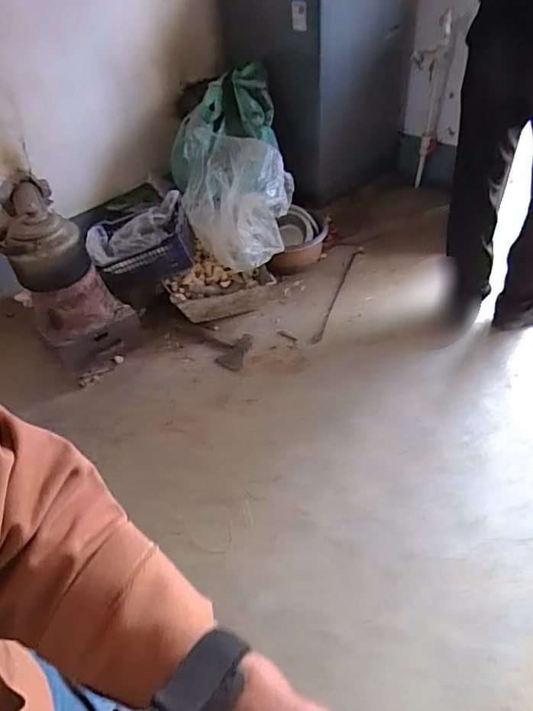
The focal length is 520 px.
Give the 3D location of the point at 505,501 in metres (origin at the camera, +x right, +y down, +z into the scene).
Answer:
(0.612, 0.374, 1.320)

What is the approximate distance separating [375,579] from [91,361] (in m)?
1.08

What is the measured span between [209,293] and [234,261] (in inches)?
9.22

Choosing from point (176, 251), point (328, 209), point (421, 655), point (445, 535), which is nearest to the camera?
point (421, 655)

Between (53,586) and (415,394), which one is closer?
(53,586)

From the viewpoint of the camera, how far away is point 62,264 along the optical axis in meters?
1.52

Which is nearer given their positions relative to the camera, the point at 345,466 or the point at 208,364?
the point at 345,466

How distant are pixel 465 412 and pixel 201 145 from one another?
4.581ft

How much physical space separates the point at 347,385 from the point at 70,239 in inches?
36.57

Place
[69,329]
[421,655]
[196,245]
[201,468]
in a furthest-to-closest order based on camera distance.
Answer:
[196,245]
[69,329]
[201,468]
[421,655]

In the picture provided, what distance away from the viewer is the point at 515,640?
1086 millimetres

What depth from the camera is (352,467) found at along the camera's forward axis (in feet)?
4.58

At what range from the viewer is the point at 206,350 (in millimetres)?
1752

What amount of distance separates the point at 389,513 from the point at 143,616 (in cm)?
112.9

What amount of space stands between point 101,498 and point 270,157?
65.58 inches

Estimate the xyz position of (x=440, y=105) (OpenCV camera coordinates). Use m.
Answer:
(0.799, -1.142, 2.363)

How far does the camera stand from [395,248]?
2.18 metres

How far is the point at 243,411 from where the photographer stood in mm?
1547

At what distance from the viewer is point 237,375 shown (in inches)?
65.86

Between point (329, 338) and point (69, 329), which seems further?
point (329, 338)

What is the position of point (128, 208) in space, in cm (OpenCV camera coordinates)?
(-57.7, -61.6, 216.2)

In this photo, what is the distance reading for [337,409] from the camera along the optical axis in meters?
1.54

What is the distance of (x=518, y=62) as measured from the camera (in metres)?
1.25
